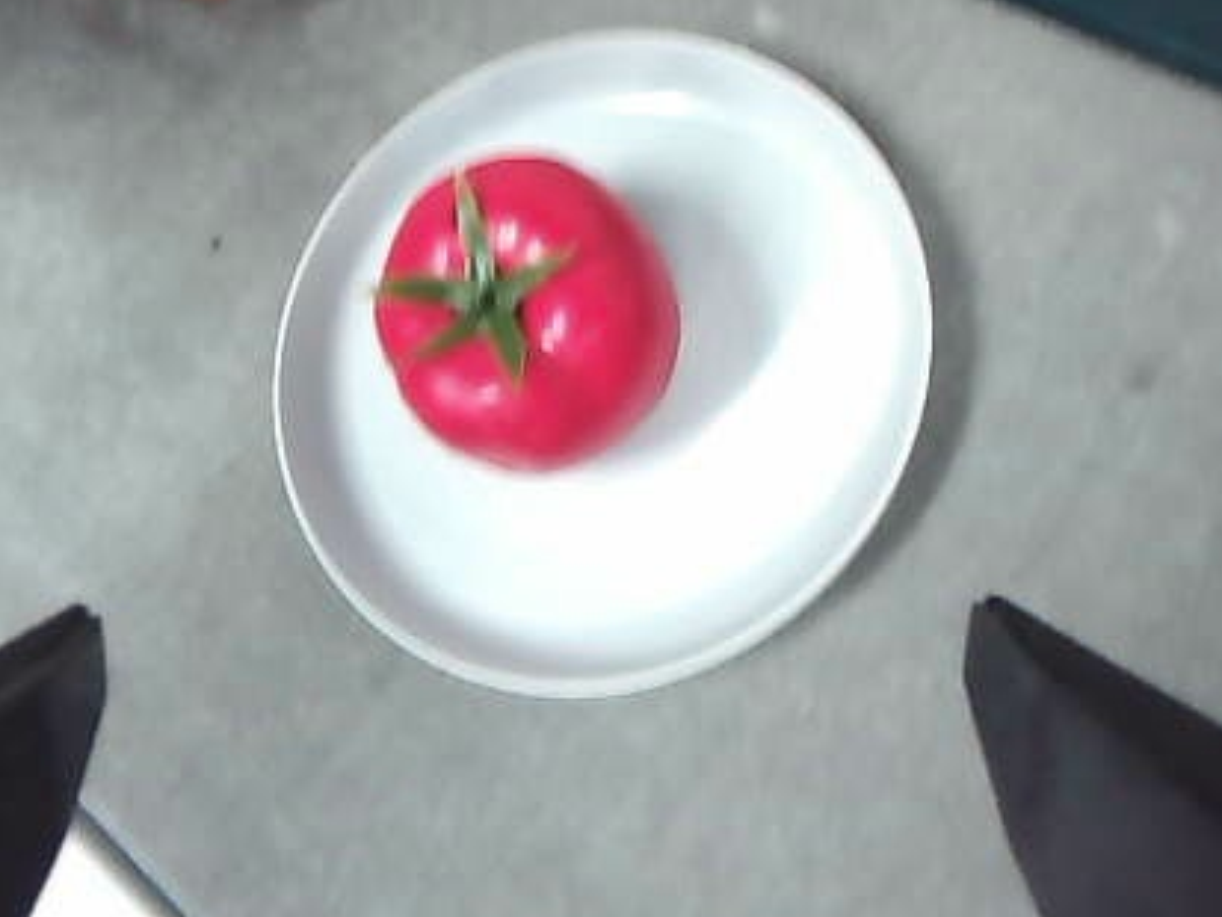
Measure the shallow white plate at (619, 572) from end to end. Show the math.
Real size ≈ 18.6 cm
Endpoints: (603, 34), (603, 693)
Size in pixels = 693 − 34 = 659 px
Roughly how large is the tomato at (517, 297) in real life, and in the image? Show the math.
Real size ≈ 7.7 cm
Endpoints: (455, 173), (594, 451)
Size in pixels = √((594 − 455)² + (451 − 173)²) = 311 px
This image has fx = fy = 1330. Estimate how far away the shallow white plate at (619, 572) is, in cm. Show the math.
Depth = focal length × real size / size in pixels = 1330 × 18.6 / 659 = 37.5 cm
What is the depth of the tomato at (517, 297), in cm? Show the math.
Depth = focal length × real size / size in pixels = 1330 × 7.7 / 311 = 32.9 cm
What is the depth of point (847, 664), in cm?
32.8
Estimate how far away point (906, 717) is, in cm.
32.0
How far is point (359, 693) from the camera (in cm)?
36.8
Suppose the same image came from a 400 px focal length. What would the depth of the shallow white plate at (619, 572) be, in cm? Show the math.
Depth = focal length × real size / size in pixels = 400 × 18.6 / 659 = 11.3 cm
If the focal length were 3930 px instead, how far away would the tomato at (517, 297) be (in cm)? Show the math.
Depth = focal length × real size / size in pixels = 3930 × 7.7 / 311 = 97.3 cm
